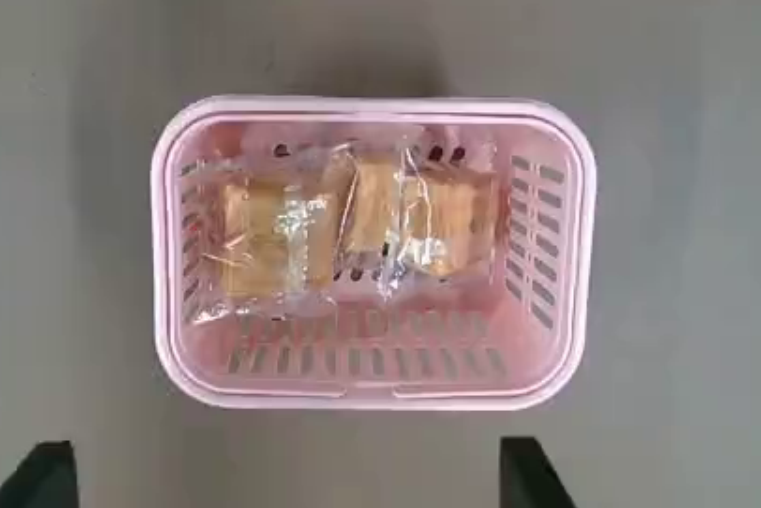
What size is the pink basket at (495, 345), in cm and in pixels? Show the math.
Physical span ≈ 24.5 cm
Opposite edges: (153, 251), (590, 255)
Apparent span = sqrt((590 - 153)^2 + (255 - 251)^2) = 437 px
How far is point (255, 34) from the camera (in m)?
0.579
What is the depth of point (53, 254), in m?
0.608
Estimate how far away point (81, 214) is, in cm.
60.2
